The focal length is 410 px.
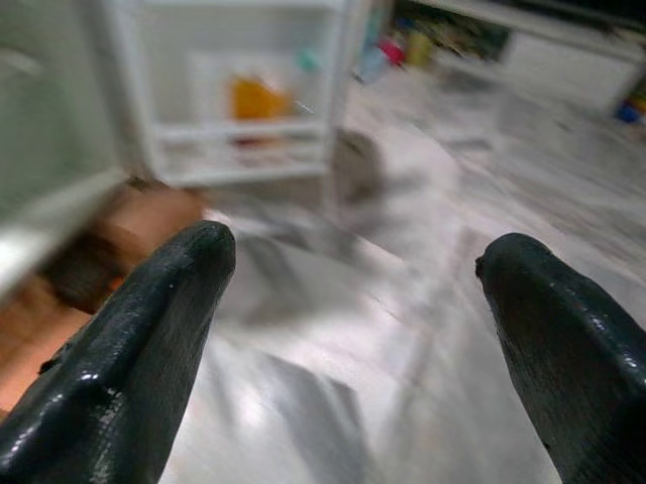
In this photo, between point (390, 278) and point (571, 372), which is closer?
point (571, 372)

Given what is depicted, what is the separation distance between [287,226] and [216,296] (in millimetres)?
1105

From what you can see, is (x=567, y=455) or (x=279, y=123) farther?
(x=279, y=123)

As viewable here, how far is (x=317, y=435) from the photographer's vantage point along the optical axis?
820 millimetres

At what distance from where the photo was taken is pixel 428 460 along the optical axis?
0.823 m

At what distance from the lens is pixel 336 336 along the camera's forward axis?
97.2cm

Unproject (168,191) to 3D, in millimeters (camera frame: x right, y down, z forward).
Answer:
(-362, -106, 949)

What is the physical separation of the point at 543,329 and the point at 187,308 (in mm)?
66

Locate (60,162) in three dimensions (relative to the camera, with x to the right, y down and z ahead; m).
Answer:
(-0.545, -0.153, 0.842)

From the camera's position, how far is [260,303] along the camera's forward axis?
1.003 meters

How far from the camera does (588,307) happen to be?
6.8 cm

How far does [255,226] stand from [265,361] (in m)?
0.416

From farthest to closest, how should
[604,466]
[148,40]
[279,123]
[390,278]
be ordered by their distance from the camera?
1. [390,278]
2. [279,123]
3. [148,40]
4. [604,466]

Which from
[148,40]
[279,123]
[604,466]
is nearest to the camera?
[604,466]

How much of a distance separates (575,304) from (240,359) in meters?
0.898

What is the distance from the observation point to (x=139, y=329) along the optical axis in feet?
0.200

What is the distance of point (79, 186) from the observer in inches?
34.06

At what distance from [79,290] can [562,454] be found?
1041 mm

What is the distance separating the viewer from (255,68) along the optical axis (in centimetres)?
80.7

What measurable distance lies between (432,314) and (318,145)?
0.518m

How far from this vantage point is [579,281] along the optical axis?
74 millimetres

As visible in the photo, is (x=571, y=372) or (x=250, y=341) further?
(x=250, y=341)

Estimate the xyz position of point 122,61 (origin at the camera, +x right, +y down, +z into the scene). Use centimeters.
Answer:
(-36.1, -31.5, 73.1)
